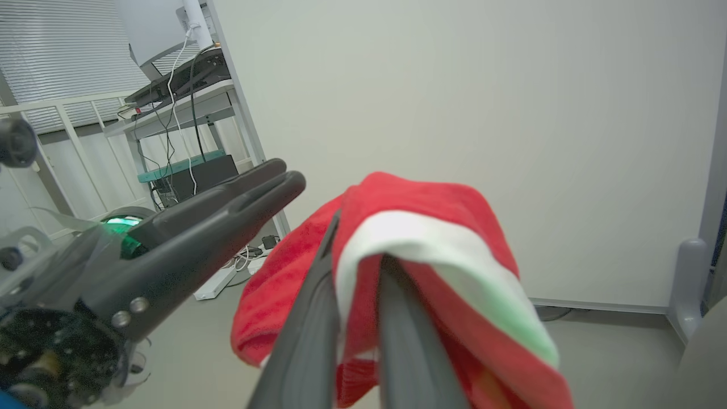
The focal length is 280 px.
the spot at (555,200) compared to the spot at (201,103), nearer ... The spot at (555,200).
the spot at (242,208) or the spot at (588,200) farther away ... The spot at (588,200).
the spot at (65,97) observed depth ... 2.090 meters.
Distance (the spot at (201,103), the spot at (555,200)) ... 1.179 meters.
depth difference (the spot at (65,44) farther than the spot at (333,44)) ... 1.425 meters.
direct distance the spot at (242,208)–the spot at (65,97) ... 3.135 meters.
measured distance the spot at (65,44) to the spot at (333,44) ... 2.811 meters.
